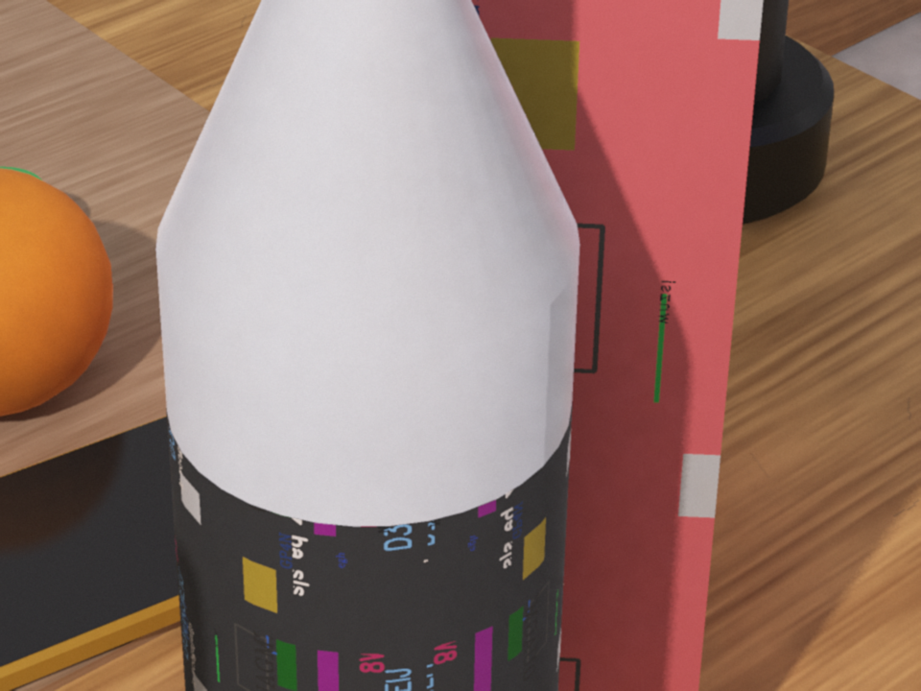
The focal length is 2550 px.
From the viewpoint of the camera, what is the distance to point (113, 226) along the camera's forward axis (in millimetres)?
793

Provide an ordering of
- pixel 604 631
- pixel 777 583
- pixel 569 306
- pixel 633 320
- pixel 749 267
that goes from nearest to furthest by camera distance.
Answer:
1. pixel 569 306
2. pixel 633 320
3. pixel 604 631
4. pixel 777 583
5. pixel 749 267

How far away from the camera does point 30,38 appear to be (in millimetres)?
889

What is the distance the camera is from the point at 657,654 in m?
0.566

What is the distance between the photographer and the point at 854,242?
797 millimetres

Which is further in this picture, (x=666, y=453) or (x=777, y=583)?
(x=777, y=583)

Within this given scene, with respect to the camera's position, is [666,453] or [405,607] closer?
[405,607]

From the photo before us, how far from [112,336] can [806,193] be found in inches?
8.88

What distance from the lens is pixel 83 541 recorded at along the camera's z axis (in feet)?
2.158

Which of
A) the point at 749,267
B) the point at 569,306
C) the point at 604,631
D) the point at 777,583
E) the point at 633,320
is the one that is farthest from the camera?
the point at 749,267

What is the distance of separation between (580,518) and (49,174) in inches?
12.93

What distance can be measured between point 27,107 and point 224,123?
432 mm

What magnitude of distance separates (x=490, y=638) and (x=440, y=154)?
101mm

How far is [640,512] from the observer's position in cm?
54.3

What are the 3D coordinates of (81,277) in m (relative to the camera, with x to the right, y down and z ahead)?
(-0.102, -0.018, 0.687)

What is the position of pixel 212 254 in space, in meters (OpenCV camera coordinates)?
(-0.042, -0.015, 0.434)

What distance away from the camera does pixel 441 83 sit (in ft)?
1.382

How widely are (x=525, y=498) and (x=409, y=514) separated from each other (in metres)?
0.025

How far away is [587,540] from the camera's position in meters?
0.548

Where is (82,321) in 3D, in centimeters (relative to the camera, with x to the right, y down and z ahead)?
(-10.2, -0.6, 68.9)

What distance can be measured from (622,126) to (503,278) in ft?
0.219

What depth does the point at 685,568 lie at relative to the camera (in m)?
0.551
